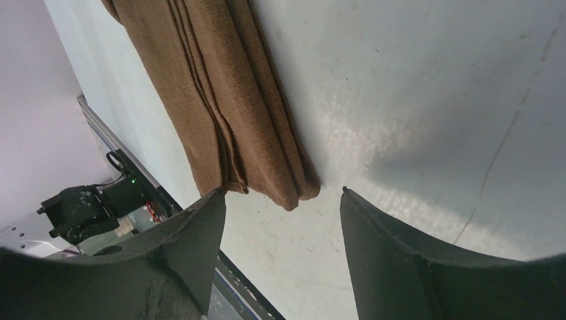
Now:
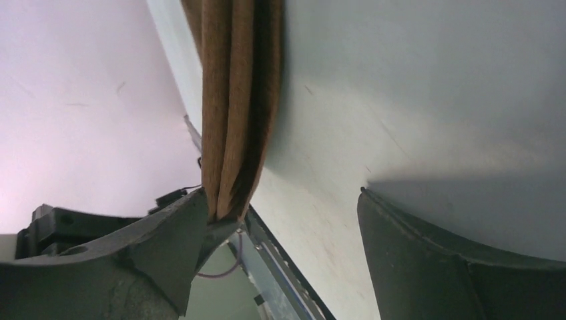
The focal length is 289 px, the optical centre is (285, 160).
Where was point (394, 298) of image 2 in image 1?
on the gripper
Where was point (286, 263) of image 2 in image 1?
[217, 255]
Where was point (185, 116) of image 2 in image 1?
[80, 96]
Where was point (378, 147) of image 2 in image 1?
[329, 202]
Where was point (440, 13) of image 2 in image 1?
[383, 153]
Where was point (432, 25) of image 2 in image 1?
[377, 156]
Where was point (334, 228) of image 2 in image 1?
[279, 239]
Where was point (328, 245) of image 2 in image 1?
[270, 249]
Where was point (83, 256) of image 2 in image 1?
on the gripper
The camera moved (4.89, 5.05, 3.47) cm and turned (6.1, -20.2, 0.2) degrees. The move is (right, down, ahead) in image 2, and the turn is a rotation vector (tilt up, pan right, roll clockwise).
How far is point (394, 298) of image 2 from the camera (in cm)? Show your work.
Same point in image 1: it moves with the camera, so can't triangulate
Depth ≈ 10.2 cm
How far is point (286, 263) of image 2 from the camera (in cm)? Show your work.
Same point in image 1: (217, 255)
Lens distortion: small
Corrected for the turn = (217, 255) rotated by (-6.1, 20.2, -0.2) degrees = (320, 288)
Shift in x = 320 − 286 = 34 px
Pixels from centre = 320 − 285 = 35 px
Depth = (focal length × move right − pixels from centre × move ahead) / shift = (289 × 4.89 − 35 × 3.47) / 34 = (1413.21 − 121.45) / 34 = 1291.76 / 34 = 38.0 cm
